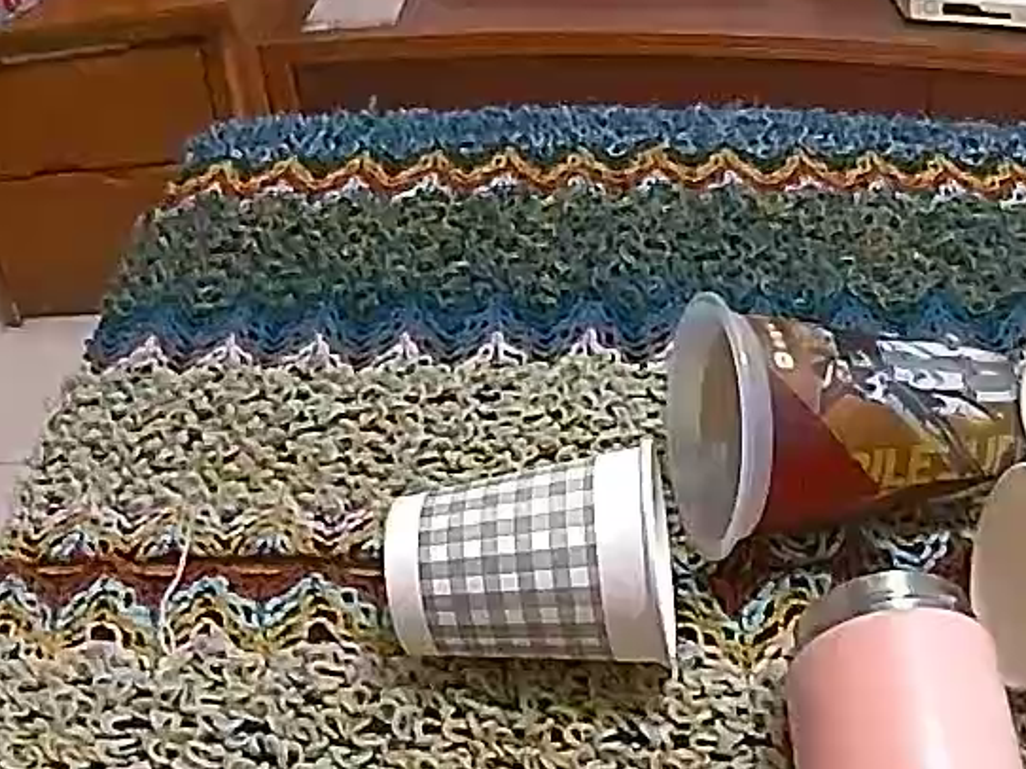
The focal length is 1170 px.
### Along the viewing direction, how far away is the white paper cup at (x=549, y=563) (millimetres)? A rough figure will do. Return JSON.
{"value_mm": 342}

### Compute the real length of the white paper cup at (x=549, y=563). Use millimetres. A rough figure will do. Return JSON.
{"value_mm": 88}

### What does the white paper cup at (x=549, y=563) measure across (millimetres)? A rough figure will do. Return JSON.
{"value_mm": 56}

